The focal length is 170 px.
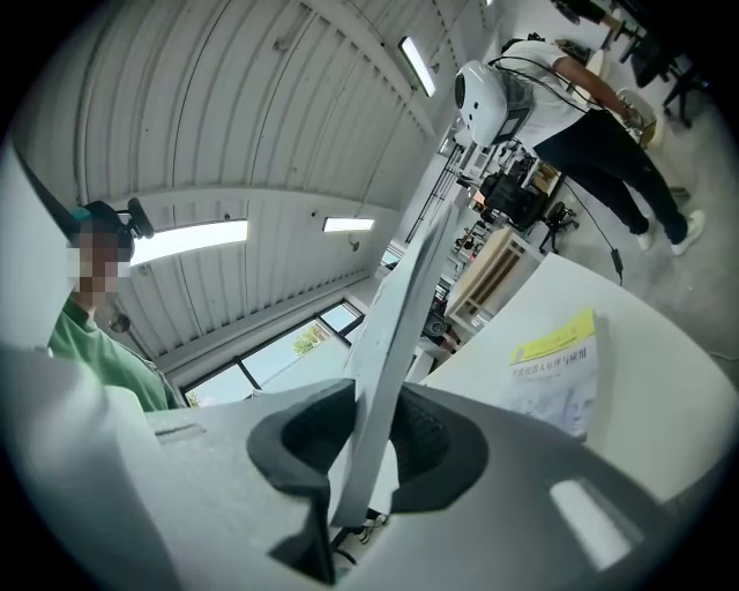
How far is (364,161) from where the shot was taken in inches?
89.37

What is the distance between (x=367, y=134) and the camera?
1925mm

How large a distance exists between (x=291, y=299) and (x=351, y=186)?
216.9 centimetres

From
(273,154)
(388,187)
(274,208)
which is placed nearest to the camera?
(273,154)

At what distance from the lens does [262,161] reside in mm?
1220

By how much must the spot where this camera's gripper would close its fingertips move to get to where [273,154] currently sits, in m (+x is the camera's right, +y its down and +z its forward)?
(-0.932, -1.405, 1.144)

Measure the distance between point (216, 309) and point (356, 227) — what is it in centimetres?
237.3

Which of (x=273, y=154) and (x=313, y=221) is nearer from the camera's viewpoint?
(x=273, y=154)

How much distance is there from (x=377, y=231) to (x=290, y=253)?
7.435ft

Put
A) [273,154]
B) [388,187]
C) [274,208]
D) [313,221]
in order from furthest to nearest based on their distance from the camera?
1. [388,187]
2. [313,221]
3. [274,208]
4. [273,154]

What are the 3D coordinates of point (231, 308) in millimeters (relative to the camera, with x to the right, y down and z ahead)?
(-1878, 175, 1959)

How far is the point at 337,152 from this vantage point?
1.817 m

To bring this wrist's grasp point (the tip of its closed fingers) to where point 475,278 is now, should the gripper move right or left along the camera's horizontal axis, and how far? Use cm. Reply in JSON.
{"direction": "right", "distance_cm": 96.0}

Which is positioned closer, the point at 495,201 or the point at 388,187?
the point at 495,201

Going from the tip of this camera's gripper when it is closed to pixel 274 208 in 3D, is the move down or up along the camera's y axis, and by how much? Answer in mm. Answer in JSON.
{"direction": "up", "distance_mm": 1033}

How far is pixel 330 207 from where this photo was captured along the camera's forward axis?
95.07 inches

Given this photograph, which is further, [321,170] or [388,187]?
[388,187]

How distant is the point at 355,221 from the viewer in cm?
262.1

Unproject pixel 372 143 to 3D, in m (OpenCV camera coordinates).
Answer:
(0.011, -2.285, 2.119)

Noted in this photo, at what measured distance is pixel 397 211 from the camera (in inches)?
155.02

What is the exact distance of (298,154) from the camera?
1.455 meters

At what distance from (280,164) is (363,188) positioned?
5.331 ft

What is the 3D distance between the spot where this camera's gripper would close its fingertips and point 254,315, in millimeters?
2877

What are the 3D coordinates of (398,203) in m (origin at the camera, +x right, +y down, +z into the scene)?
(0.649, -2.188, 3.821)

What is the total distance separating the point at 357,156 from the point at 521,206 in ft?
7.705

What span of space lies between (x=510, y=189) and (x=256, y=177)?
297.4cm

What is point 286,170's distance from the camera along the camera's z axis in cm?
149.0
